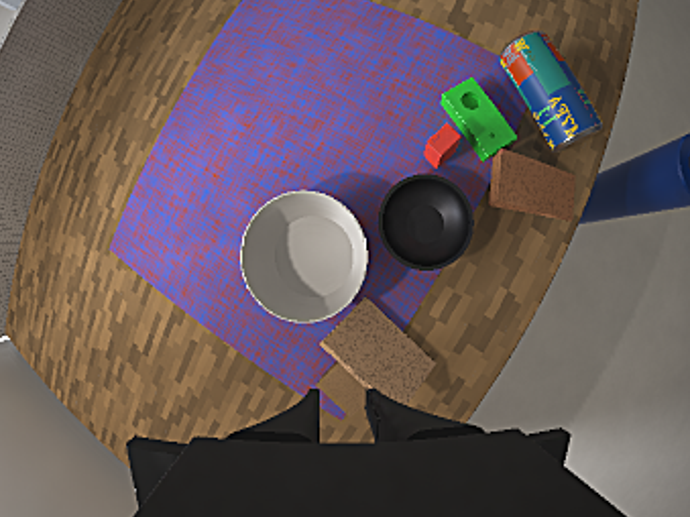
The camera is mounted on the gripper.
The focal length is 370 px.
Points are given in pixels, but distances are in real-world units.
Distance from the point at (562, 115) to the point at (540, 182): 7.5 cm
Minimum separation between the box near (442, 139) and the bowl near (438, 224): 1.3 cm
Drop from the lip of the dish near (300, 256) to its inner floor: 4.7 cm
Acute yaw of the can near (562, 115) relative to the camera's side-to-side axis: 65°
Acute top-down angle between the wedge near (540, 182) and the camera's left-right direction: 8°
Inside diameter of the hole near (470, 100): 2.1 cm
